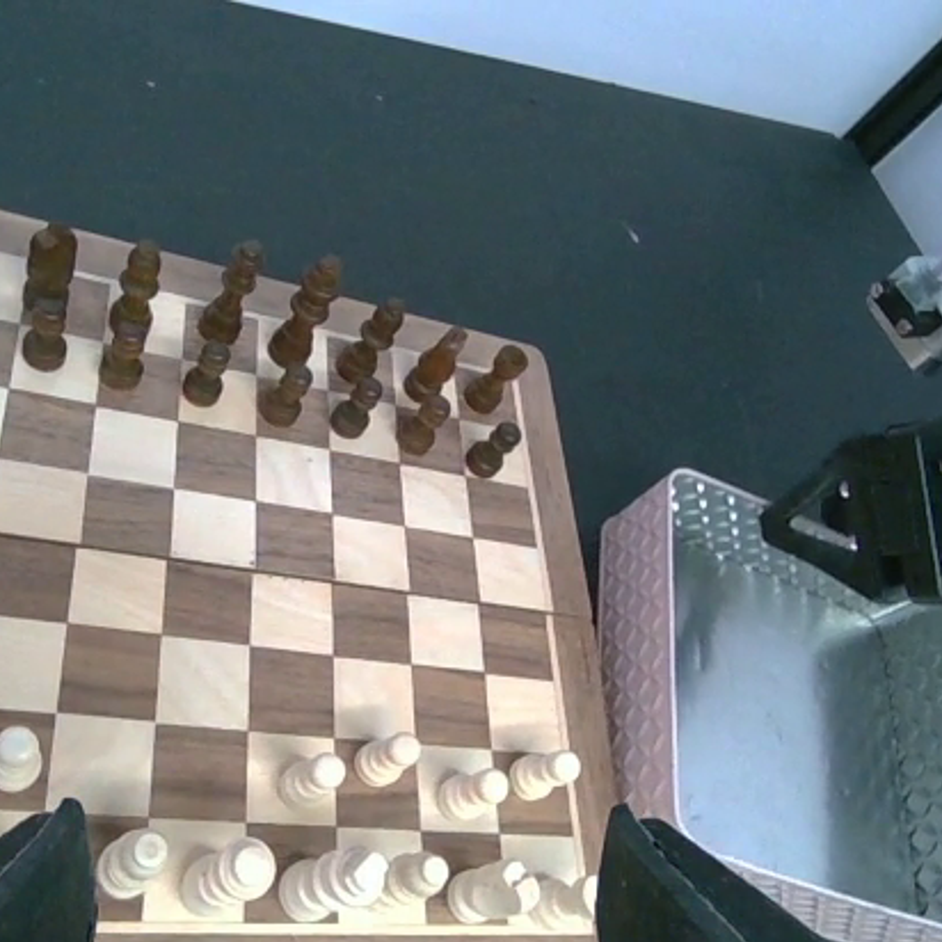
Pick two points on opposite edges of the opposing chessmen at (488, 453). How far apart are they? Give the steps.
Physical size ~ 2.7 cm
Opposite edges: (471, 471), (515, 427)
Apparent size = sqrt((515 - 471)**2 + (471 - 427)**2) = 62 px
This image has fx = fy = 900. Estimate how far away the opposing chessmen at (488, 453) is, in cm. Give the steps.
Distance from the camera = focal length * physical size / apparent size = 900 * 2.7 / 62 = 39.2 cm
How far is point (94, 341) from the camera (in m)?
0.339
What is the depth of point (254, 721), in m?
0.297
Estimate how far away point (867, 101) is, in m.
0.748
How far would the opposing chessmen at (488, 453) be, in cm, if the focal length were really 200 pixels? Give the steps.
Distance from the camera = focal length * physical size / apparent size = 200 * 2.7 / 62 = 8.7 cm
